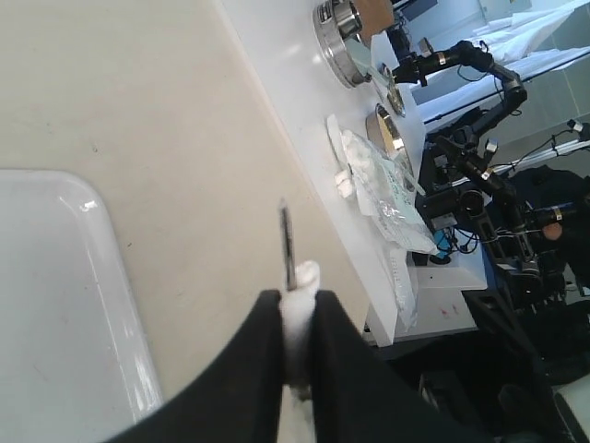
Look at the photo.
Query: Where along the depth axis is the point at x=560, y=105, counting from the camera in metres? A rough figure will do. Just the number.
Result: 4.5
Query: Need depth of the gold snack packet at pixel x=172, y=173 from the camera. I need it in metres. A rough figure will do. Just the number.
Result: Can't see any gold snack packet
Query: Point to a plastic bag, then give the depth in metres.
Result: x=383, y=180, 0.8m
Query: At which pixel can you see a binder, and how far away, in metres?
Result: Can't see any binder
